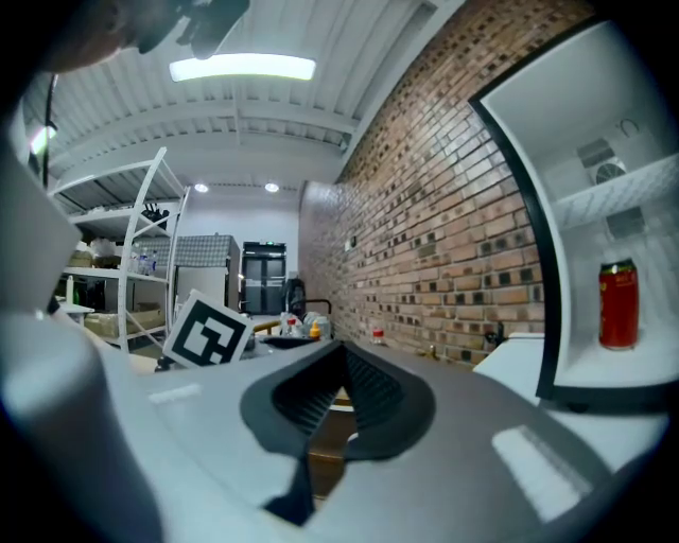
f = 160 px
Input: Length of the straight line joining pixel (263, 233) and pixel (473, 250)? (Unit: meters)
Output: roughly 5.944 m
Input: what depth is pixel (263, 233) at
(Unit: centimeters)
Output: roughly 537.5 cm
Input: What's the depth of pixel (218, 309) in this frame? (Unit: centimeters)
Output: roughly 11.6 cm
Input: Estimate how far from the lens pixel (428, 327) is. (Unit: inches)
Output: roughly 27.6 in
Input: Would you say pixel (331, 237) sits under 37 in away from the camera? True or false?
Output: false
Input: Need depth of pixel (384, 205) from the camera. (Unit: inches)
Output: roughly 42.1 in
